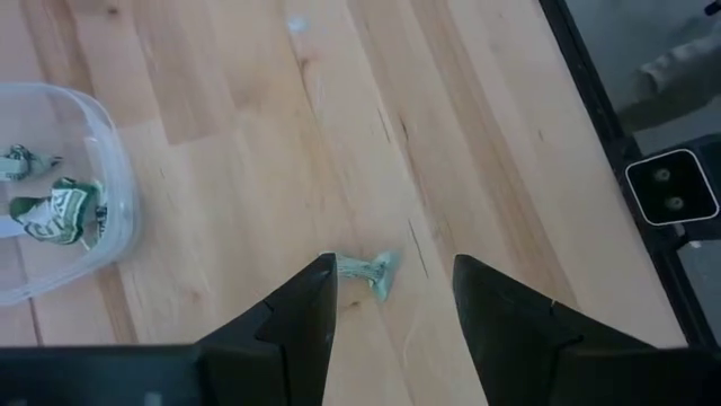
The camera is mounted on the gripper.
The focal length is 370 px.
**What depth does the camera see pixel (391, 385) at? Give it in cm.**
It's about 21.3 cm away.

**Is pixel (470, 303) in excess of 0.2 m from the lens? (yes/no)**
no

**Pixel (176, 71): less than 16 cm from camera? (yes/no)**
no

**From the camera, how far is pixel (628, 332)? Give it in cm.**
The depth is 23.8 cm.

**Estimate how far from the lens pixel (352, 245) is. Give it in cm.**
Maybe 22.3 cm.

